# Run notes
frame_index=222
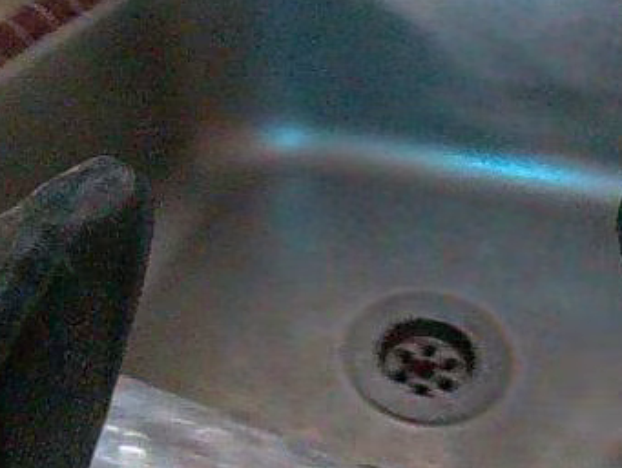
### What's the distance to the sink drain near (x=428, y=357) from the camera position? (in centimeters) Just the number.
38.0

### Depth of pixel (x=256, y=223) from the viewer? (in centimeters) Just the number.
45.2

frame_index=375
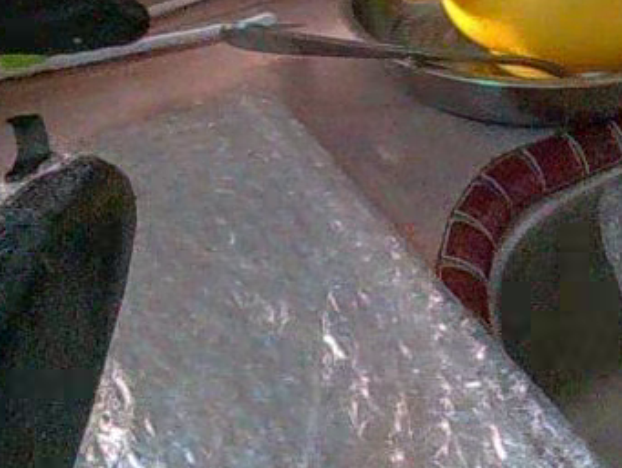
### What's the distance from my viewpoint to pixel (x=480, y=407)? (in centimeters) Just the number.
16.1

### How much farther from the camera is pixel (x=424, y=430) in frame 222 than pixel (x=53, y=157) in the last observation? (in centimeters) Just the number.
5.3

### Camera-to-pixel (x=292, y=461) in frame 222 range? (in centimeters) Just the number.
12.9

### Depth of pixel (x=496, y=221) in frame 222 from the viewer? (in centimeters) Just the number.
43.7

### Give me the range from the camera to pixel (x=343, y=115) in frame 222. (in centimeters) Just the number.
46.9

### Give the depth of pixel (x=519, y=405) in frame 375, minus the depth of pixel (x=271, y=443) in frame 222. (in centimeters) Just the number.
2.7

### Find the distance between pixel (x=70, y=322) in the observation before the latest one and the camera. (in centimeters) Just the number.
7.5

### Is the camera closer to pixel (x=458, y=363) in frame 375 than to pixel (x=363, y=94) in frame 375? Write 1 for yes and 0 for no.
1

